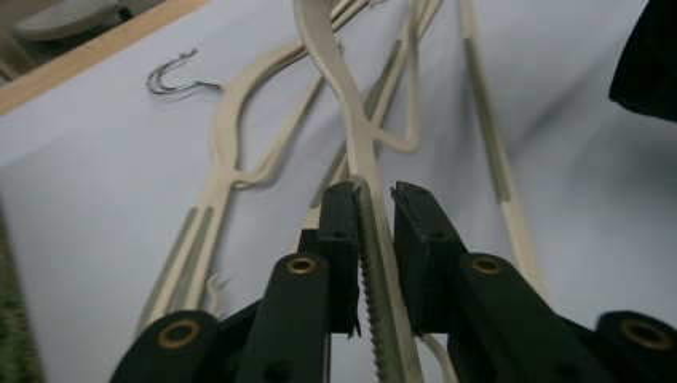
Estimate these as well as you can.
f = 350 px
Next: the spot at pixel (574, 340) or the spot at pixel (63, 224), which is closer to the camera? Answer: spot at pixel (574, 340)
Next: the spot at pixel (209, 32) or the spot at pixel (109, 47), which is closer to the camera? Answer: spot at pixel (209, 32)
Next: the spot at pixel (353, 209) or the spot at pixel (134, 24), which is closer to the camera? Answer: spot at pixel (353, 209)
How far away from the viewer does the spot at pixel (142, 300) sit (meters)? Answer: 0.195
